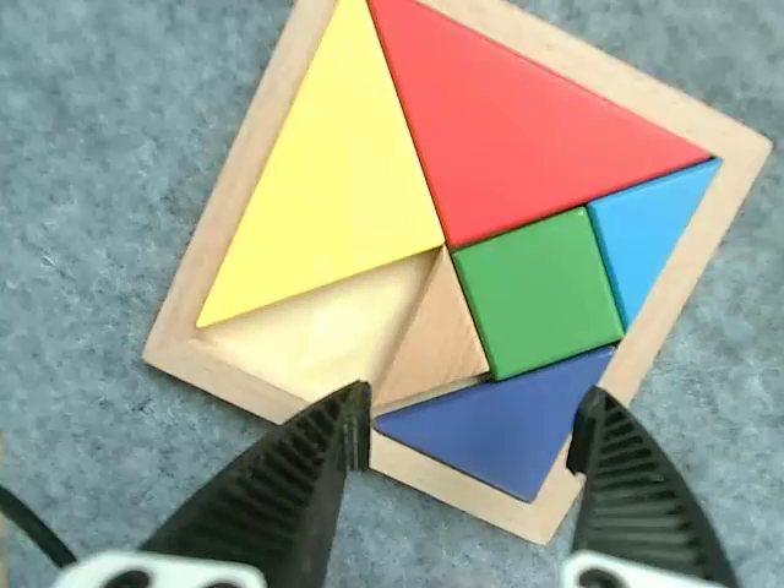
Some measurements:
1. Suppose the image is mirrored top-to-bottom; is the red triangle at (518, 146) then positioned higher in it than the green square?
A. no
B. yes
A
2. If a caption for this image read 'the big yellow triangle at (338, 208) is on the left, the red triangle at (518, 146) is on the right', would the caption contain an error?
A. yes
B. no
B
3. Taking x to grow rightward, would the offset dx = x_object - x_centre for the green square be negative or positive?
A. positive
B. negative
A
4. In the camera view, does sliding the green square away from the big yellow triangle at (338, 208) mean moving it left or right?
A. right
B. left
A
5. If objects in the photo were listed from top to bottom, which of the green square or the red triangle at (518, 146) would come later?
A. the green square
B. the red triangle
A
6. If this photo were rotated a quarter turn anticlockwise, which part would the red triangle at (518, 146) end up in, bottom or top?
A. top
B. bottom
A
